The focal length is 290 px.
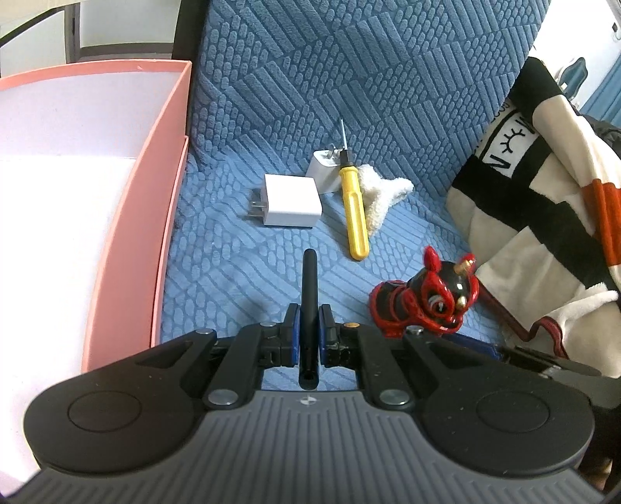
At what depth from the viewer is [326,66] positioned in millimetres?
257

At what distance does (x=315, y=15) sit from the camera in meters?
0.210

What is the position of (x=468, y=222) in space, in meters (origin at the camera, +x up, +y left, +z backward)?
(0.034, -0.230, -0.377)

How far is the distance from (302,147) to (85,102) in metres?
0.254

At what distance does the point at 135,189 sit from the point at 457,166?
0.400m

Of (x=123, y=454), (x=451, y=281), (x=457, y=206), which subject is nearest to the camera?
(x=123, y=454)

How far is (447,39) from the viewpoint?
9.20 inches

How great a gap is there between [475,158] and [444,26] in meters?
0.204

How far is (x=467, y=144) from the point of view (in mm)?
345

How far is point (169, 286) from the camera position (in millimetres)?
220

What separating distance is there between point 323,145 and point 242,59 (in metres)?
0.141

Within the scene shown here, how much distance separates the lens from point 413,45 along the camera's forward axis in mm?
240

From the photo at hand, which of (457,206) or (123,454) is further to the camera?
(457,206)

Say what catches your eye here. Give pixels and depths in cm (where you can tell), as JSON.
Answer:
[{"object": "thin black stick", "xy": [309, 295], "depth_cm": 15.6}, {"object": "yellow screwdriver", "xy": [354, 211], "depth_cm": 29.3}, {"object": "pink box", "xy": [171, 186]}, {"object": "white cloth", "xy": [382, 194], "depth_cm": 31.5}]

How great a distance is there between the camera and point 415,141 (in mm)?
341

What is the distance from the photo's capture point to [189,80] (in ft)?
0.780

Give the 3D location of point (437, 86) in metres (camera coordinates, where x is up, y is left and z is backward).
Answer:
(0.185, -0.151, -0.281)

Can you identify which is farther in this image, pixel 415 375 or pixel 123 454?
pixel 415 375
